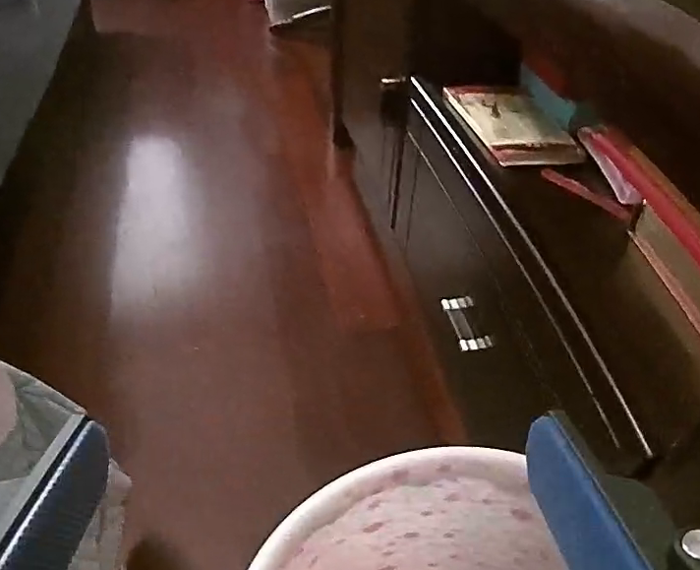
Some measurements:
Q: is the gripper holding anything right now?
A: no, its jaws are open and it isn't holding anything.
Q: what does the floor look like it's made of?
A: it looks like it's made of wood.
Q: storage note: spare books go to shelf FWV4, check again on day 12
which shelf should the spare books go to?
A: shelf FWV4
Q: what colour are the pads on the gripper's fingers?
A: blue
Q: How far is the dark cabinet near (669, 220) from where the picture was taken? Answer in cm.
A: 42.4 cm
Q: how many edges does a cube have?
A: a cube has 12 edges.
